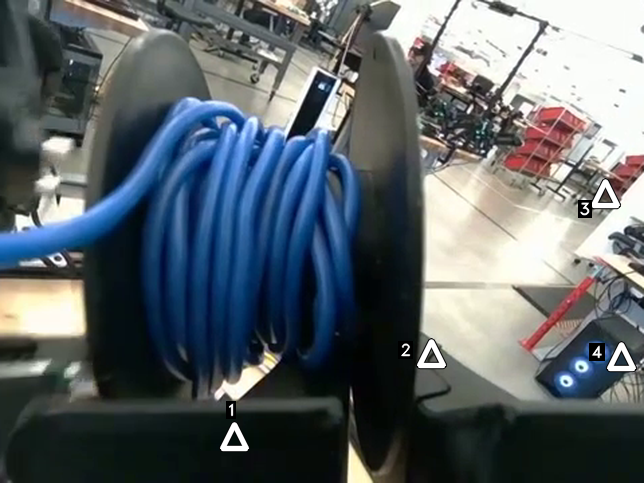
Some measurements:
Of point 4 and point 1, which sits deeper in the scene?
point 4

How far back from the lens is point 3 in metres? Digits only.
5.51

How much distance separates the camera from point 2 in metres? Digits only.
0.07

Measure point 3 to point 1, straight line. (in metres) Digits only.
6.57

